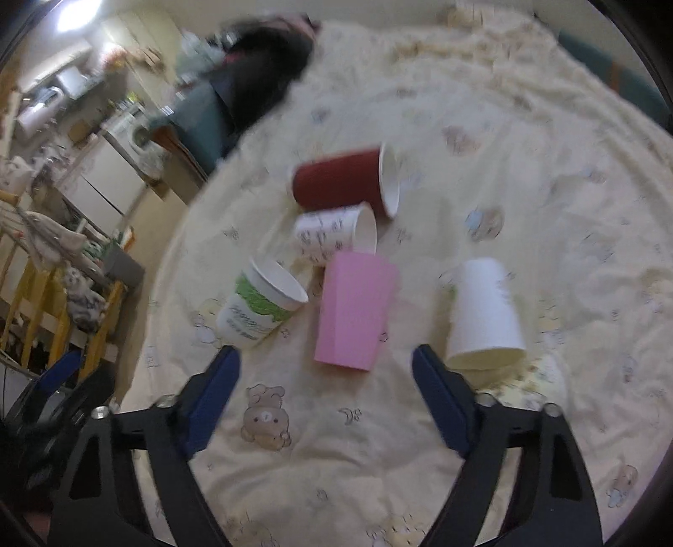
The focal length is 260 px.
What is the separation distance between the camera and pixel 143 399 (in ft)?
0.793

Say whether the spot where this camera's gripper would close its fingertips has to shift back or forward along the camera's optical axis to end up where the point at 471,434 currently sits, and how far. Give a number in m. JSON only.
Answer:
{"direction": "back", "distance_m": 0.072}

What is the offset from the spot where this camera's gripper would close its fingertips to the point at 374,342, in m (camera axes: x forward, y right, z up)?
(0.081, 0.039, -0.015)

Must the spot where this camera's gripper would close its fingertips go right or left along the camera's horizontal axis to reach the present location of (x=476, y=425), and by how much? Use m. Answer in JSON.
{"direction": "right", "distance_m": 0.045}

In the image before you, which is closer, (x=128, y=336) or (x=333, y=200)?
(x=333, y=200)

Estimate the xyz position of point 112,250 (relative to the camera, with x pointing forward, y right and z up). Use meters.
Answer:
(1.177, -1.309, 0.181)

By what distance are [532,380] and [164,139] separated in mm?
635

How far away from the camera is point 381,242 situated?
290 millimetres

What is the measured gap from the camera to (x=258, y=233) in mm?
333

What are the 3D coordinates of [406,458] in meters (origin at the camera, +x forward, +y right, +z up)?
(0.177, 0.070, -0.155)

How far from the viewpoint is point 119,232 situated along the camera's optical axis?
1.745 metres

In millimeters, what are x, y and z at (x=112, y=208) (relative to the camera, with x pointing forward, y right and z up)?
(1702, -1960, 653)

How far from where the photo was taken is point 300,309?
27.7 cm

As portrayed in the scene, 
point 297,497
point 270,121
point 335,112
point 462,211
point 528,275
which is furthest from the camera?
point 270,121

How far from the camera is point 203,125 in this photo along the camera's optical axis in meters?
0.425

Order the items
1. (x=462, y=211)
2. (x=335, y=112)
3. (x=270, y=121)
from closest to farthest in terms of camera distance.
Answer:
(x=462, y=211), (x=335, y=112), (x=270, y=121)

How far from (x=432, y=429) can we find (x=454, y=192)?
269 millimetres

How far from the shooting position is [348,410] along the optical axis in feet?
0.701

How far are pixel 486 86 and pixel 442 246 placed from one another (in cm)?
55.4

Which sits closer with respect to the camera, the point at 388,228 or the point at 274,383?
the point at 274,383

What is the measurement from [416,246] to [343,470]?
0.783 ft

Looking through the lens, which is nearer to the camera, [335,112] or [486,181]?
[486,181]

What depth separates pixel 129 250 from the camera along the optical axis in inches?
61.86

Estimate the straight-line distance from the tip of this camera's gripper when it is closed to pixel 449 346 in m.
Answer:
0.110

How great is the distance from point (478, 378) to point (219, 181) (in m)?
0.458

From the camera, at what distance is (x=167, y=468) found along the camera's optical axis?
44 millimetres

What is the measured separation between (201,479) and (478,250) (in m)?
0.386
